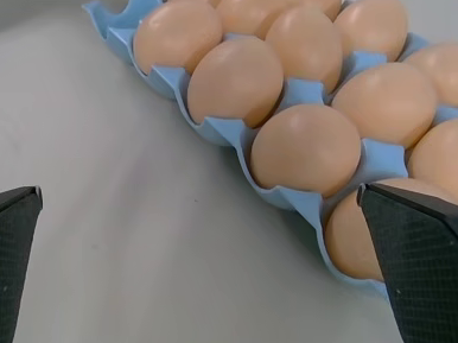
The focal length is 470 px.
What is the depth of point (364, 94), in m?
0.207
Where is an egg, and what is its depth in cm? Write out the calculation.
Pixel: (307, 147)
Opposite edges: (254, 140), (360, 156)
Span in the image = sqrt((360 - 254)**2 + (156 - 140)**2) = 107 px
Actual span ~ 4.3 cm
Distance from the camera = focal length * actual span / span in the image = 470 * 4.3 / 107 = 18.9 cm
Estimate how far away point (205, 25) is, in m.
0.241
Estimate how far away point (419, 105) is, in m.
0.202
